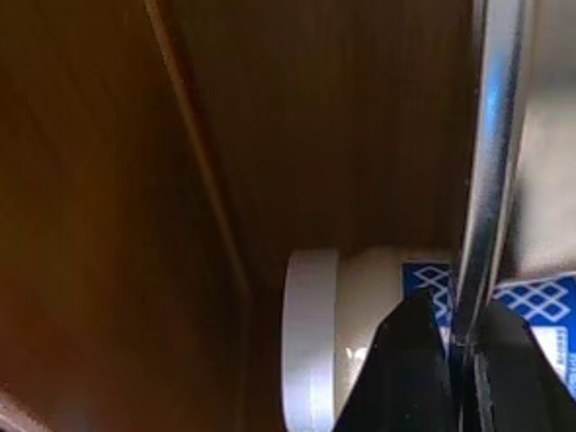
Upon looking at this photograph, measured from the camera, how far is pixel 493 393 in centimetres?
7.7

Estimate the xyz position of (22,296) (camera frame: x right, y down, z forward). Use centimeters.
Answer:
(-5.7, 1.8, 17.4)

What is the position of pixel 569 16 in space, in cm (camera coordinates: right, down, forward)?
(2.6, -1.9, 7.1)

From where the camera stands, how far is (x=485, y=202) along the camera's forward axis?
2.93 inches

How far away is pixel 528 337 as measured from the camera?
0.282 ft

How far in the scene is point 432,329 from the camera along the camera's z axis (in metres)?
0.090

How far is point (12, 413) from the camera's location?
0.170m

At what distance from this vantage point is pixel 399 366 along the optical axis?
0.276 feet

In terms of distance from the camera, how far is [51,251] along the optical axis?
0.190m

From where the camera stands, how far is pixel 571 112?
0.076 meters

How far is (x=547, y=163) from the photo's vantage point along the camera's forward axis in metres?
0.079
